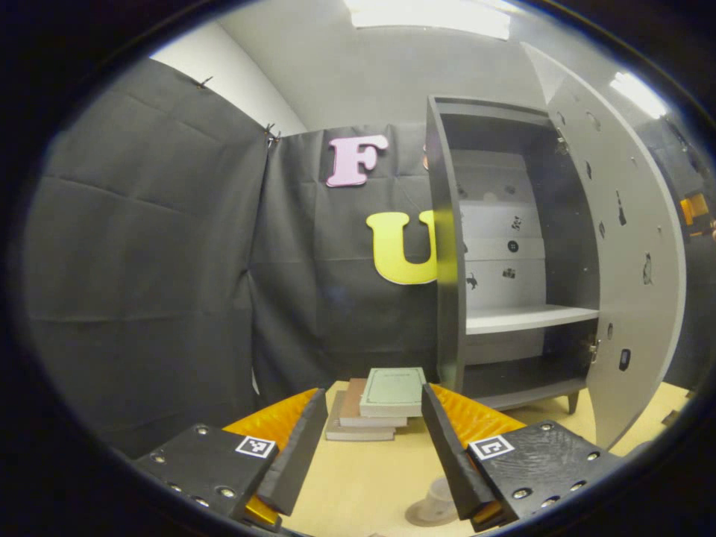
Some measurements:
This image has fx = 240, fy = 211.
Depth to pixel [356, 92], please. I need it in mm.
1840 mm, roughly.
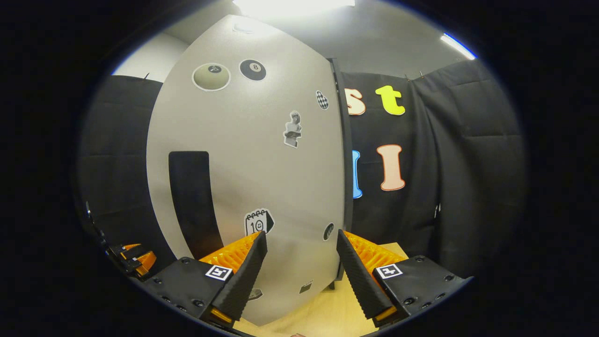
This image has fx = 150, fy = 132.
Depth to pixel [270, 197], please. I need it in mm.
173 mm, roughly.
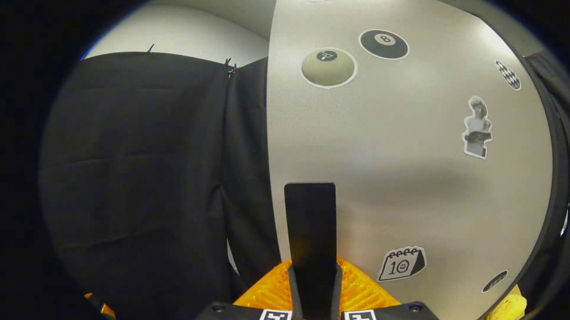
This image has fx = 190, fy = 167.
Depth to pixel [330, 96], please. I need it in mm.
159 mm, roughly.
